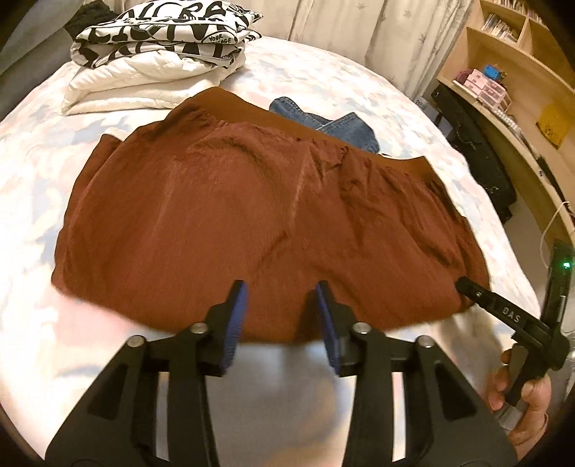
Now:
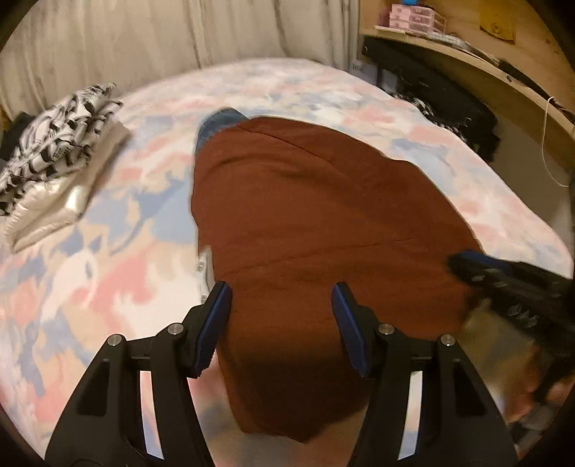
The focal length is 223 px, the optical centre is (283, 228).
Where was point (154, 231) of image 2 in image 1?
hidden
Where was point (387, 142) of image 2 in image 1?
[449, 179]
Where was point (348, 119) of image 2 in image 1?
[425, 148]
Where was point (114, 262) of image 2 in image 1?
hidden
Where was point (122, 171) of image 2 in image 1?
[249, 93]
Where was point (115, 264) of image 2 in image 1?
hidden
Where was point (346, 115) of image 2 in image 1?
[424, 145]
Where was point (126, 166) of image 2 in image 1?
[253, 91]
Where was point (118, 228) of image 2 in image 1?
hidden
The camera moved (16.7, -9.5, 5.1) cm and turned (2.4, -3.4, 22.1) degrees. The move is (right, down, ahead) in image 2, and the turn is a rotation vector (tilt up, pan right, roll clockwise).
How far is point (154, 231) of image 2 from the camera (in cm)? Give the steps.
In image 1: hidden, so can't triangulate
Estimated depth ≈ 23.2 cm
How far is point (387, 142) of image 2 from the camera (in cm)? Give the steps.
In image 1: (449, 179)
Lens distortion: too large to triangulate
Estimated depth ≈ 37.2 cm
